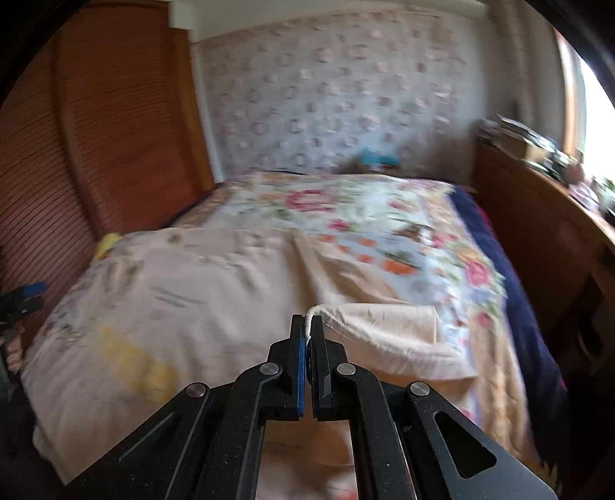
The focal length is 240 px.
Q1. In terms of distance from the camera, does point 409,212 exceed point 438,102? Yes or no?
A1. No.

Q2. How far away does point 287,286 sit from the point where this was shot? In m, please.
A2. 0.34 metres.

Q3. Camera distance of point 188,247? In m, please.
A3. 0.46 metres.

